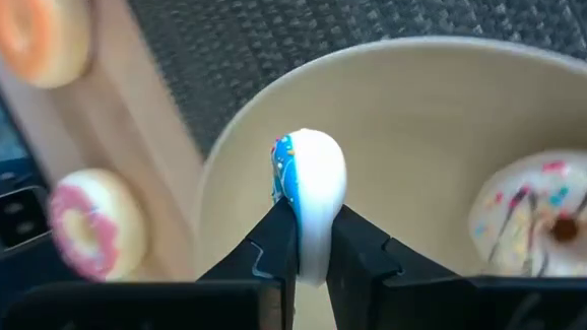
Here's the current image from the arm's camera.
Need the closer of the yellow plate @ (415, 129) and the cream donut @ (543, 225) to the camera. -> The cream donut.
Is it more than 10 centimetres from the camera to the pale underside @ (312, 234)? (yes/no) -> No.
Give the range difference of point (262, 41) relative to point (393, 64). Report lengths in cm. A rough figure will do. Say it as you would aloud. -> Four centimetres.
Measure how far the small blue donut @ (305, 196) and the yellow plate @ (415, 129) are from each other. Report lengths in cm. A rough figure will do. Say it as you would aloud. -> Six centimetres.
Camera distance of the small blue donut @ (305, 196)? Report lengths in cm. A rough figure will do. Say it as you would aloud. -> Nine centimetres.
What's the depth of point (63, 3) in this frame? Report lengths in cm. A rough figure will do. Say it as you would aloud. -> Eighteen centimetres.
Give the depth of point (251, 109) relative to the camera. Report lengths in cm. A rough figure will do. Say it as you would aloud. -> Thirteen centimetres.
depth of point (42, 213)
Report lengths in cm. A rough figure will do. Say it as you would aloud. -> Twenty-seven centimetres.
